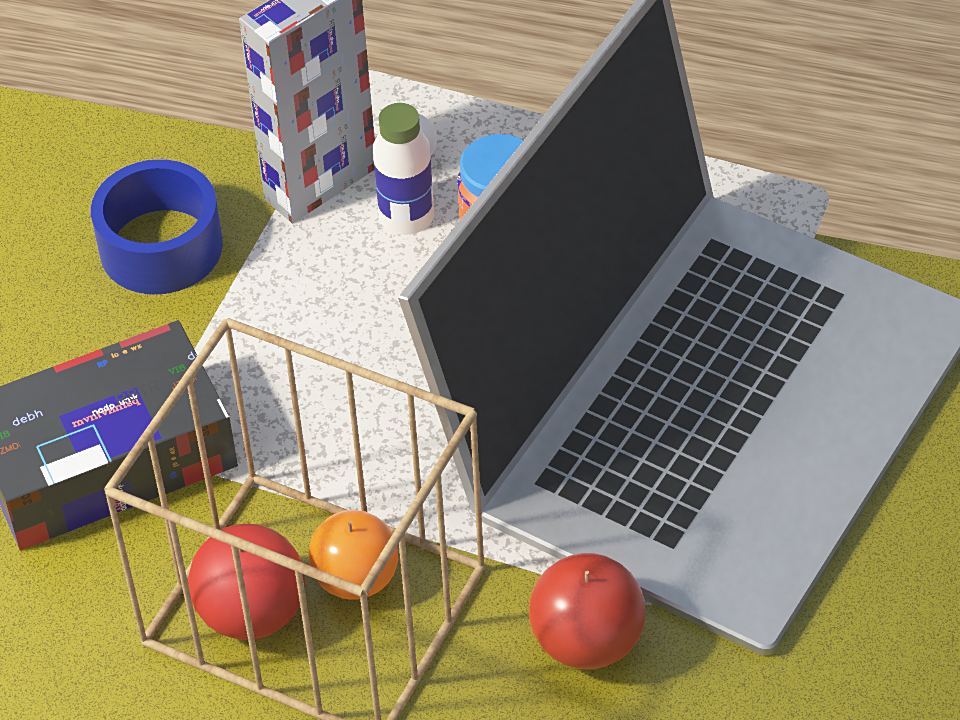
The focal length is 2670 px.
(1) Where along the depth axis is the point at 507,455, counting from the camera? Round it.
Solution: Maybe 1.9 metres.
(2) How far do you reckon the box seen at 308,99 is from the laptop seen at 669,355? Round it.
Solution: 0.3 metres or so.
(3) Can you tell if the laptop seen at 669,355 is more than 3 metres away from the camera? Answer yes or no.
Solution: No.
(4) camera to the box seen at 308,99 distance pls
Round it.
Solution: It's roughly 2.0 metres from the lens.
